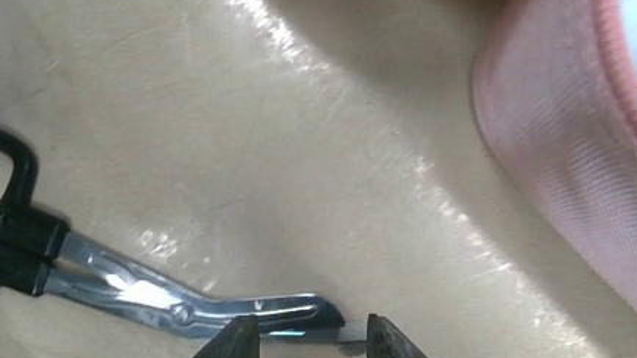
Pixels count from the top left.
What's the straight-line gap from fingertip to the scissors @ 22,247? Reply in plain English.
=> Around 9.5 cm, I'd say.
